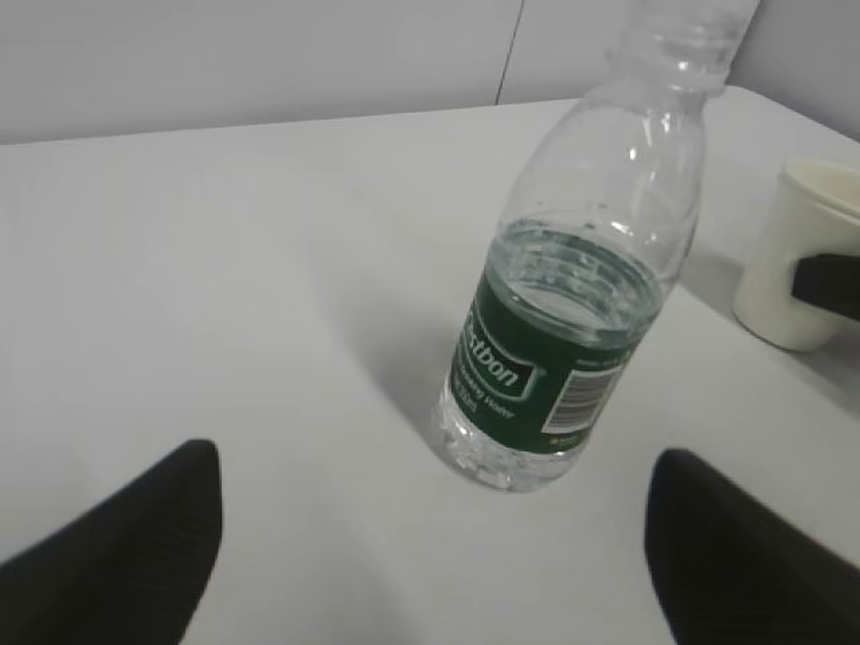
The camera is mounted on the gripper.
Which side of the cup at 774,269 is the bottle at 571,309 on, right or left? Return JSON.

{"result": "left"}

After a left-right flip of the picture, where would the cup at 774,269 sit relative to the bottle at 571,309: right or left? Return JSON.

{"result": "left"}

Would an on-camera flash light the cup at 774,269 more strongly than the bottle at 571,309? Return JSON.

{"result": "no"}

